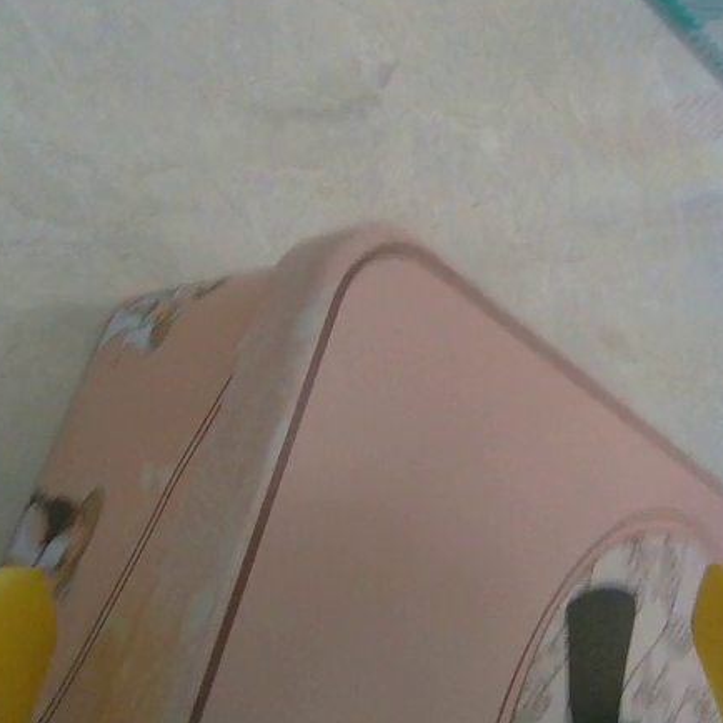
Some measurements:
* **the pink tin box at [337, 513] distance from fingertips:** 1.6 centimeters
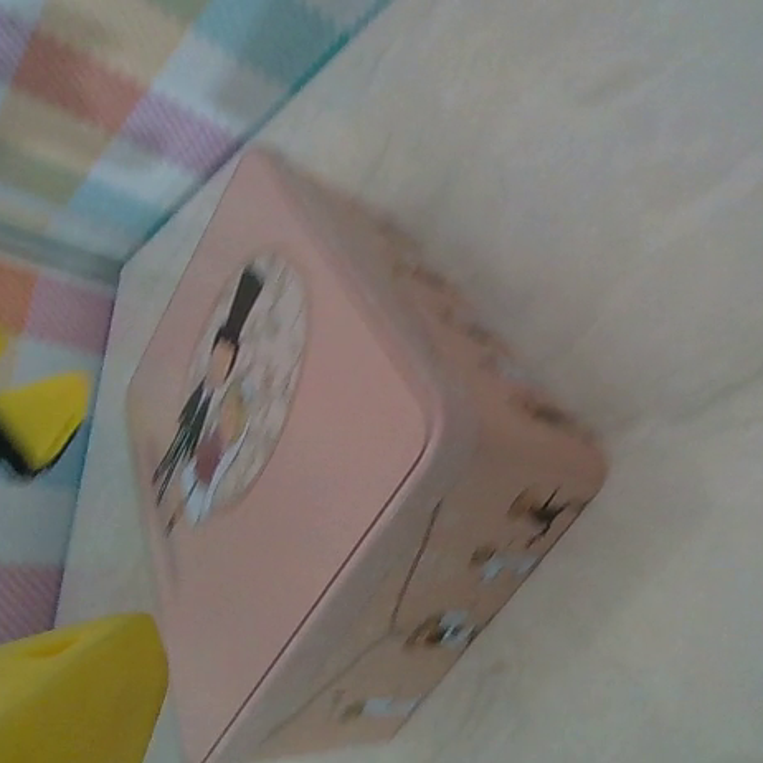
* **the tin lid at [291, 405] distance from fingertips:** 16.3 centimeters
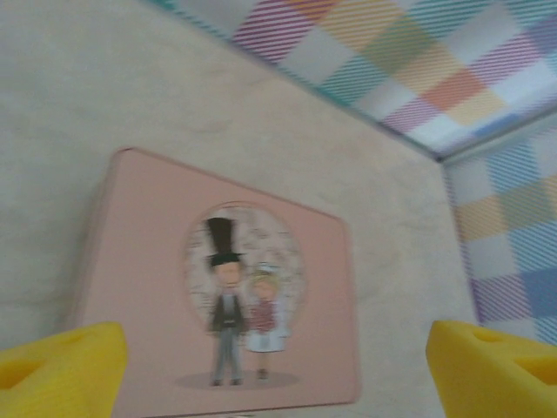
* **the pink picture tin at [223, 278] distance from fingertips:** 17.2 centimeters
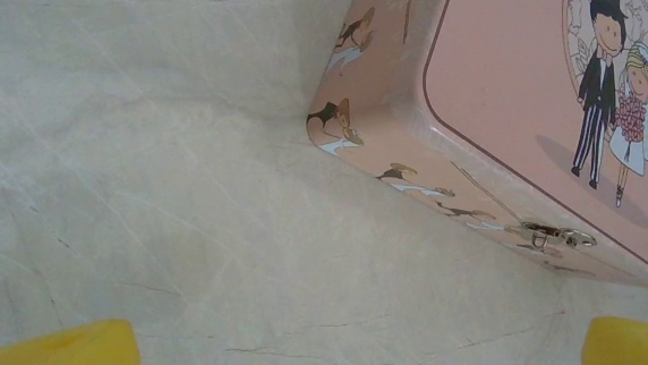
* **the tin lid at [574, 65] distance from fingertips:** 16.7 centimeters
